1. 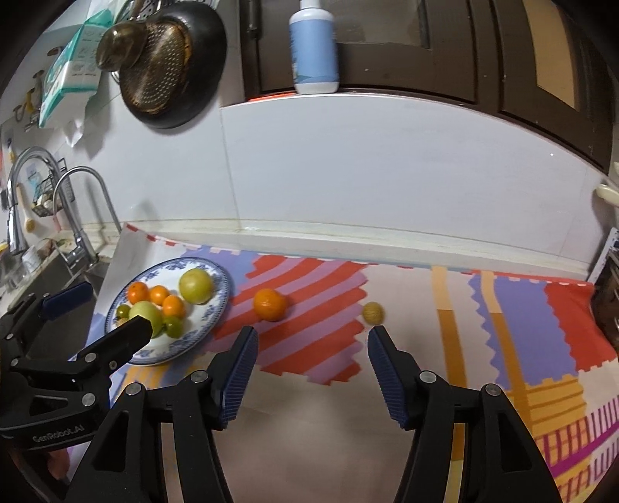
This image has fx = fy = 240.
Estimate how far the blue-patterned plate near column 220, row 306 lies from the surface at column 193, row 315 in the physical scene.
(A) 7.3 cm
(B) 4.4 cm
(B) 4.4 cm

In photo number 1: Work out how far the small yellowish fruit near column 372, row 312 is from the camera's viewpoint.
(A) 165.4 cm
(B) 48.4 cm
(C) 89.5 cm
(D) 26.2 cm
(D) 26.2 cm

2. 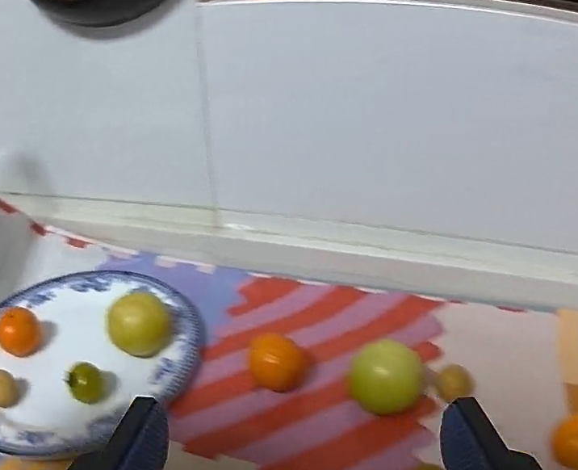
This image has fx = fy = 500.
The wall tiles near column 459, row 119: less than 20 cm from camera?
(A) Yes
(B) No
(B) No

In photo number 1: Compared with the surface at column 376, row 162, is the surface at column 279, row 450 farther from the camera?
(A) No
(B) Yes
(A) No

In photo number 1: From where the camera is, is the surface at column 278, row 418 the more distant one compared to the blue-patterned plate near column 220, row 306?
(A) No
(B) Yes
(A) No

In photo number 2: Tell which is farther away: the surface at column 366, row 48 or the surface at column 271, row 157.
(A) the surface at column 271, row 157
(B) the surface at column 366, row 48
(A) the surface at column 271, row 157

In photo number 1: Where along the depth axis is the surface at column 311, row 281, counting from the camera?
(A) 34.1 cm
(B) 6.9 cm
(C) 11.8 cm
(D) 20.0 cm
(A) 34.1 cm

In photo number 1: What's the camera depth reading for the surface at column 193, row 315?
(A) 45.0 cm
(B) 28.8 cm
(B) 28.8 cm

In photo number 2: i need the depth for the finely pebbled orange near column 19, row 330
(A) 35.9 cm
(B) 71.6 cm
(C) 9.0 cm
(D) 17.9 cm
(A) 35.9 cm

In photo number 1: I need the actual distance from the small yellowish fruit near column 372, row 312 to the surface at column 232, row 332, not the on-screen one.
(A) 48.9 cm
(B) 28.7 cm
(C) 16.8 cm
(C) 16.8 cm

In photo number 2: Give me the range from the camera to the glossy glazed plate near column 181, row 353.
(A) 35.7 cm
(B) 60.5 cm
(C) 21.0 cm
(A) 35.7 cm

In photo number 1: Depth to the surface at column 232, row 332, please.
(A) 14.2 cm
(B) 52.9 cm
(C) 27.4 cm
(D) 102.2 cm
(C) 27.4 cm

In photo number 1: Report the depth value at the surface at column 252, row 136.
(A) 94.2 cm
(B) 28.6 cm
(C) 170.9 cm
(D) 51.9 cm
(B) 28.6 cm

